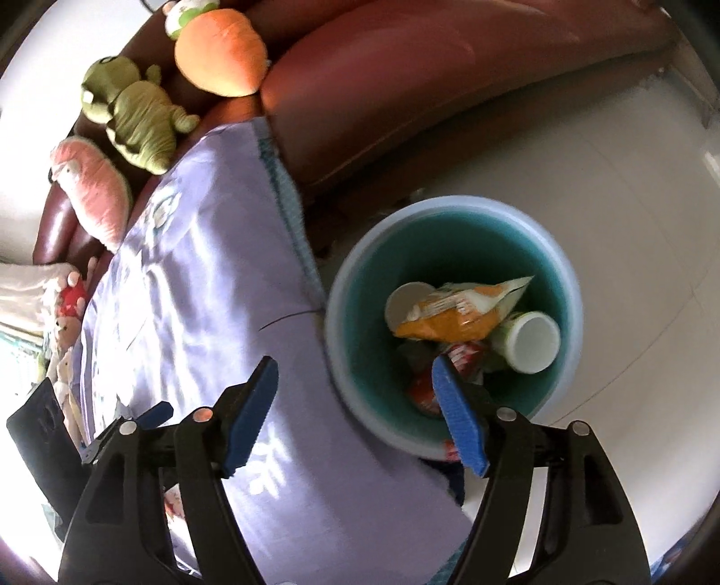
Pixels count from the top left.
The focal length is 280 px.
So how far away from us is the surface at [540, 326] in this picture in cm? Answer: Looks like 20.1 cm.
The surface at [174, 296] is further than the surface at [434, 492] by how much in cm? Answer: The surface at [174, 296] is farther by 9.9 cm.
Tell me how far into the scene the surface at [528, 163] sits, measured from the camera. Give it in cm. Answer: Looks like 61.6 cm.
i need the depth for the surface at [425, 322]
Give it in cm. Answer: I'd say 25.9 cm.
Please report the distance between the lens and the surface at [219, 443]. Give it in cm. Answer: About 6.4 cm from the camera.
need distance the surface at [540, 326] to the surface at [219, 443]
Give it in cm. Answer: approx 24.3 cm
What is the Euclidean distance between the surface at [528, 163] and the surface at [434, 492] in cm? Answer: About 80.7 cm apart.
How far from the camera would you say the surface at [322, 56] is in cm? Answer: 43.8 cm from the camera.
